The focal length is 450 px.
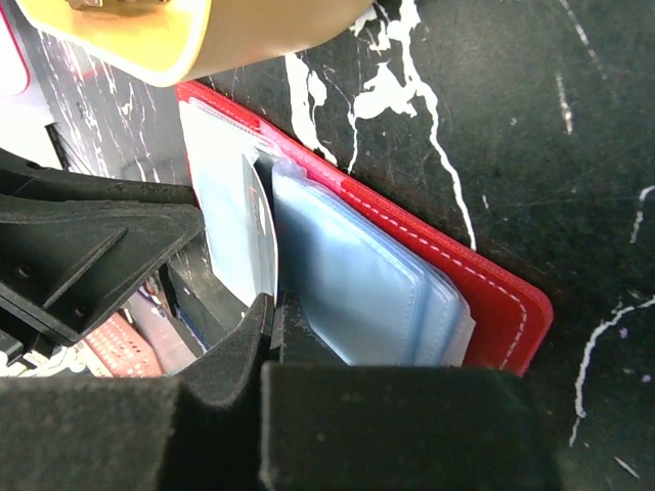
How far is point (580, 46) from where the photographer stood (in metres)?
0.066

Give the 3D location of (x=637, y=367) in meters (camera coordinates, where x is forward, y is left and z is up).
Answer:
(0.079, -0.053, -0.021)

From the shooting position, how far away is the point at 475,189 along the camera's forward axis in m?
0.091

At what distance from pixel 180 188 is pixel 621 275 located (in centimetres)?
18.5

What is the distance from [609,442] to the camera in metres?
0.090

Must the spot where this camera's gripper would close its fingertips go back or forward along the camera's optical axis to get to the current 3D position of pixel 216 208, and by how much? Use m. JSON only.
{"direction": "forward", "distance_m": 0.040}

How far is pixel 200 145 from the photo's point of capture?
0.175 meters

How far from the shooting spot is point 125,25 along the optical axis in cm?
12.5

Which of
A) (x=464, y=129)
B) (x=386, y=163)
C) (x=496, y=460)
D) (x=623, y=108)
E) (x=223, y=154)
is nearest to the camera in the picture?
(x=496, y=460)

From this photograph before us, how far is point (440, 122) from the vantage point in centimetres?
9.0

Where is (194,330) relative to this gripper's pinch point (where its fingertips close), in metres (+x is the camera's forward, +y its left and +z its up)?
(0.235, 0.100, -0.056)

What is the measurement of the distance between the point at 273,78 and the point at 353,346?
3.21 inches

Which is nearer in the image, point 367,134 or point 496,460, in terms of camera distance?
point 496,460

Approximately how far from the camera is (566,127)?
72mm

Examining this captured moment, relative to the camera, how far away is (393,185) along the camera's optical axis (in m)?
0.109

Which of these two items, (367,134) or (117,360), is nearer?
(367,134)

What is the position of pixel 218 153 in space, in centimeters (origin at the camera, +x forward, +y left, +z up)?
(16.6, 4.1, 3.5)

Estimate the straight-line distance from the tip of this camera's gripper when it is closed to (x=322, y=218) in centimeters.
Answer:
4.1

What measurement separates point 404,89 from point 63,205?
0.515ft

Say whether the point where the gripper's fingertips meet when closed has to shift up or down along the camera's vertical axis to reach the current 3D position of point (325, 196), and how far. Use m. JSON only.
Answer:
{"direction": "up", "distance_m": 0.032}

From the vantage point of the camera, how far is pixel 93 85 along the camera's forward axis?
0.314 m

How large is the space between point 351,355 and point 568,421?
56 millimetres

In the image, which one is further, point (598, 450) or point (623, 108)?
point (598, 450)

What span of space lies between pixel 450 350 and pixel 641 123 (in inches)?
2.23

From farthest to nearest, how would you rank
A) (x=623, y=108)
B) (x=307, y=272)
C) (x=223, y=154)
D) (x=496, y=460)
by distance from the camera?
(x=223, y=154)
(x=307, y=272)
(x=623, y=108)
(x=496, y=460)

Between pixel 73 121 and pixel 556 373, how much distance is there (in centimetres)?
50.6

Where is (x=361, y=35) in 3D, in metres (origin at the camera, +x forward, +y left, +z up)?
(0.097, -0.007, 0.046)
